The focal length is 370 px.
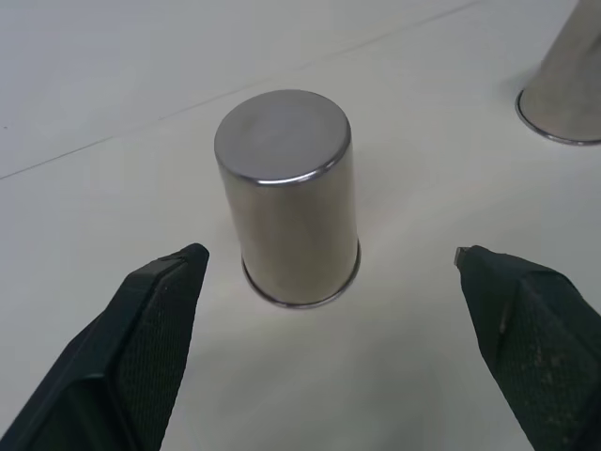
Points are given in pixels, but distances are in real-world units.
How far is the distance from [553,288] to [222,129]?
0.105 meters

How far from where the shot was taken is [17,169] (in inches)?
9.41

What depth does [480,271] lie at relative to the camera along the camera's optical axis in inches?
3.35

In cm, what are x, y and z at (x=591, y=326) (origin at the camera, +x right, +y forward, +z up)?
(4.8, 6.1, -1.7)

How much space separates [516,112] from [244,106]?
187 mm

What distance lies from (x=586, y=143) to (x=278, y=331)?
0.208 metres

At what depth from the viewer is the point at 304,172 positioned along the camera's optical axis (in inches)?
4.51

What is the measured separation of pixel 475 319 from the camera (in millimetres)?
88

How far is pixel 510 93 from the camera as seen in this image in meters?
0.239

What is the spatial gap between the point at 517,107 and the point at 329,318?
0.608 feet

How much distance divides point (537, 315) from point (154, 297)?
7.0 cm

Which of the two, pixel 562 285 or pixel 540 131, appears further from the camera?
pixel 540 131

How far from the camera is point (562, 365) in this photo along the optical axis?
0.061 metres

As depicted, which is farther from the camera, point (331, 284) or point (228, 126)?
point (331, 284)

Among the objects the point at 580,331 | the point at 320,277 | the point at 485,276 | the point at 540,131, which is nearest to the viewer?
the point at 580,331

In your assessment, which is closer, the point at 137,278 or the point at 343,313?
the point at 137,278

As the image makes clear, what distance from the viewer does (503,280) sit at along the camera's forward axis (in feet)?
0.247

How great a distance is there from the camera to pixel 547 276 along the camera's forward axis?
0.071 metres

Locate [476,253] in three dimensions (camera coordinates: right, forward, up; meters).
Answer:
(0.042, 0.089, -0.006)

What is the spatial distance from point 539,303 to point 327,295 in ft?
0.370

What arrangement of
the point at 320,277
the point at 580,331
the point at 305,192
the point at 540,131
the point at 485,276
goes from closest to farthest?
the point at 580,331, the point at 485,276, the point at 305,192, the point at 320,277, the point at 540,131

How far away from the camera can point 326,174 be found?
0.383 feet

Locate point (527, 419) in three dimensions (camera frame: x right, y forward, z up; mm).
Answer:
(43, 69, -37)
